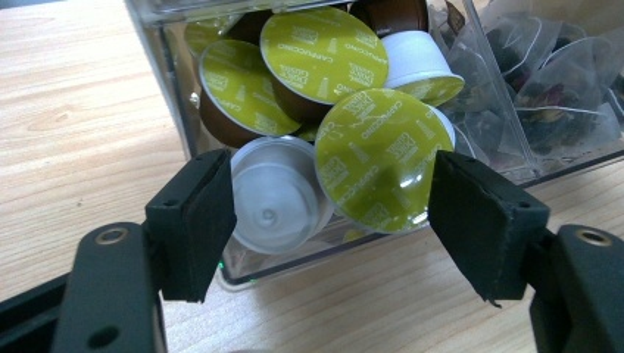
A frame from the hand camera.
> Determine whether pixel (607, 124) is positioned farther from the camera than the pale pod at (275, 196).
yes
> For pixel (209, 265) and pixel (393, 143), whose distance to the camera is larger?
pixel (393, 143)
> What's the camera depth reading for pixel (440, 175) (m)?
0.094
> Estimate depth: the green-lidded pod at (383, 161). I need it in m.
0.112
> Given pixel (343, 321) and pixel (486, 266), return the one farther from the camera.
pixel (343, 321)
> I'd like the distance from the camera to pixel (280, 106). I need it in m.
0.141
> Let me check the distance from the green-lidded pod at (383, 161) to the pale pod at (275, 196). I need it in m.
0.041
